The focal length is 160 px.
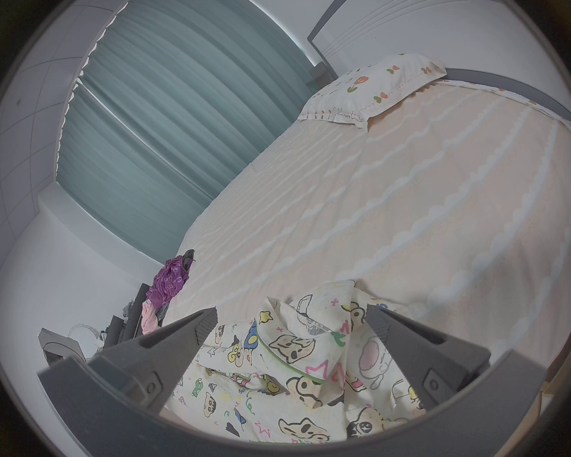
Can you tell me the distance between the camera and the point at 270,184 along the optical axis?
21.94 inches

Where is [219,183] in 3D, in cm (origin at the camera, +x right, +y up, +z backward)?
(-70.7, 48.4, -158.6)

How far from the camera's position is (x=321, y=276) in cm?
21.3

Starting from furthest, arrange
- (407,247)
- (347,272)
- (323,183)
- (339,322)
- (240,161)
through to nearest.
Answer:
(240,161)
(323,183)
(347,272)
(407,247)
(339,322)

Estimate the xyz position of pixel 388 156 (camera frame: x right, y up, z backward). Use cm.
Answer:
(18.8, 13.3, -24.5)

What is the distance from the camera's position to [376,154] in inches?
10.53

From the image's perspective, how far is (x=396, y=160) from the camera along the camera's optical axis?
0.742 feet

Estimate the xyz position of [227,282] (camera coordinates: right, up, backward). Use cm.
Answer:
(-14.5, -13.5, -37.2)

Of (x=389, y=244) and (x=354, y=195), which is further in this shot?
(x=354, y=195)

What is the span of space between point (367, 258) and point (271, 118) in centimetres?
152.4

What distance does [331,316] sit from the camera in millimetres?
129

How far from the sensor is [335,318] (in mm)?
126

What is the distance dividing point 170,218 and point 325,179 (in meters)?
2.087

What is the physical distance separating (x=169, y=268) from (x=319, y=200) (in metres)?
0.798

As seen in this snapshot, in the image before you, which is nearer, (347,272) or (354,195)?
(347,272)

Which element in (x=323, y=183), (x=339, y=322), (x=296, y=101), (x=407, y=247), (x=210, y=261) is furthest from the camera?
(x=296, y=101)

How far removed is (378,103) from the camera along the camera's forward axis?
308 mm

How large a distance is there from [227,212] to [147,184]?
150.8cm

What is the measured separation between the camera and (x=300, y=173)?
17.42 inches

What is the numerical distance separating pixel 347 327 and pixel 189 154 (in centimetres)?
178.7

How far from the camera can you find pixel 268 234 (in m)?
0.370

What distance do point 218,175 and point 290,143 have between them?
1094 millimetres

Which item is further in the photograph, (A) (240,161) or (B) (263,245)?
(A) (240,161)
